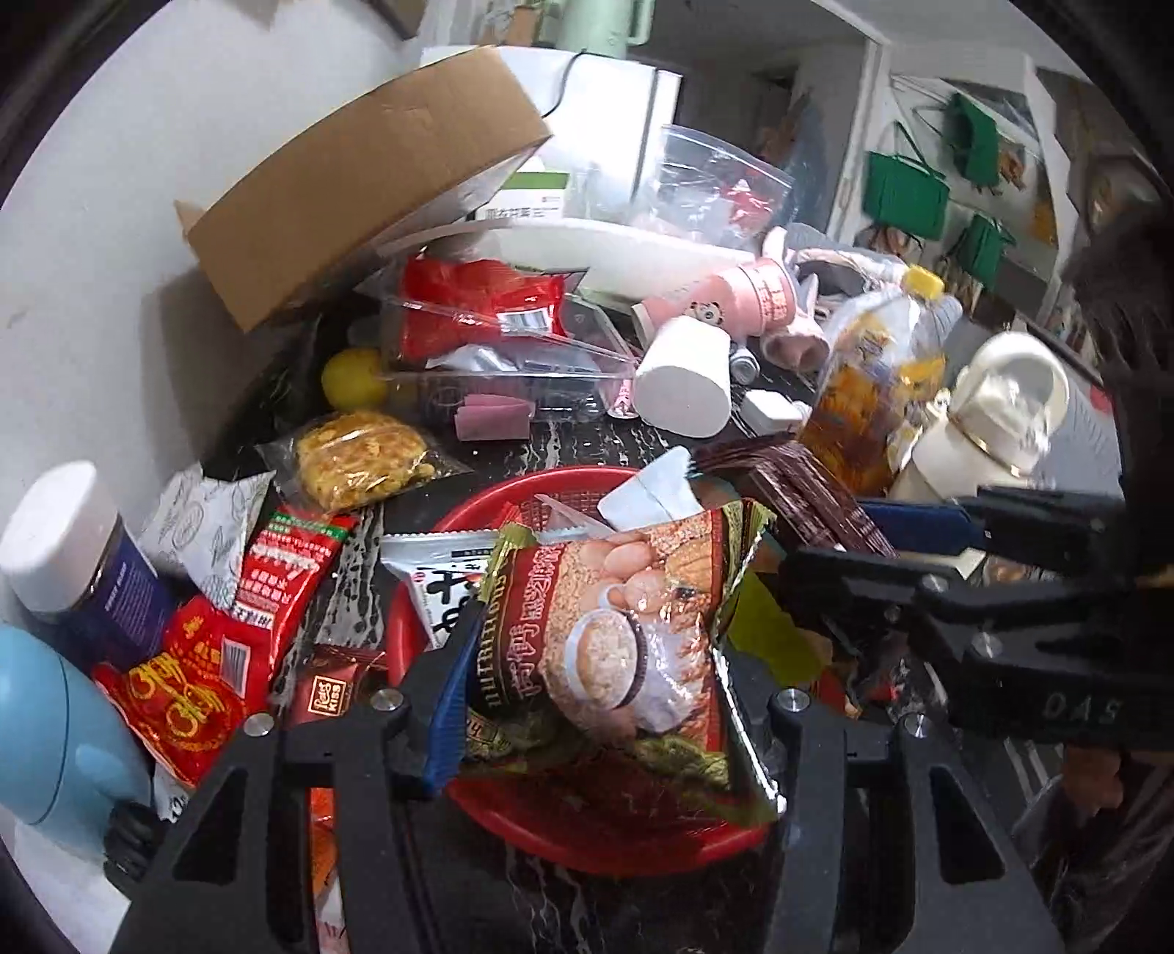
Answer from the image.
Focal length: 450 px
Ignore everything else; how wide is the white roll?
The span of the white roll from edge to edge is 73 millimetres.
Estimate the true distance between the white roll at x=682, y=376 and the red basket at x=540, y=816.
Between the white roll at x=682, y=376 and the red basket at x=540, y=816, the distance is 310 millimetres.
